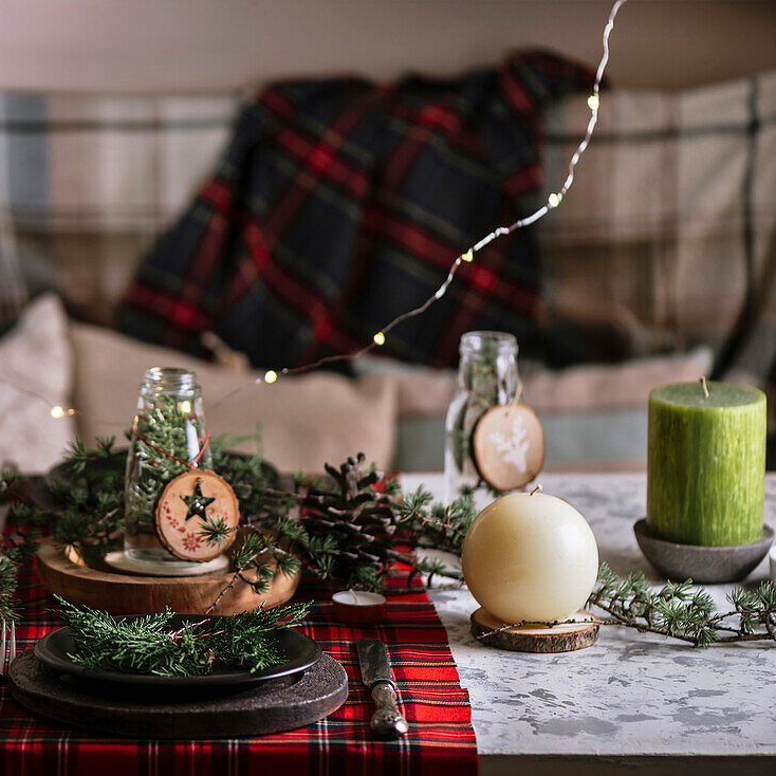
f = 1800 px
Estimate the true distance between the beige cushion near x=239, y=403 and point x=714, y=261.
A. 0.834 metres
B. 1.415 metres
A
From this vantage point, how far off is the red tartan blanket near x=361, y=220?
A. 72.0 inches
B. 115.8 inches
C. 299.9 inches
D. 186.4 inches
B
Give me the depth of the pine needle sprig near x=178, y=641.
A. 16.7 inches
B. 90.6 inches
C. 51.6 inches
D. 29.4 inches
C
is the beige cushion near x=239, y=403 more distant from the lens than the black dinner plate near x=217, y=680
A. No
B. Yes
B
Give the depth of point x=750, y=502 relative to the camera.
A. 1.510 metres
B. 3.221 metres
A
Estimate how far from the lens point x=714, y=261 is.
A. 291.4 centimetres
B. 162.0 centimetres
A
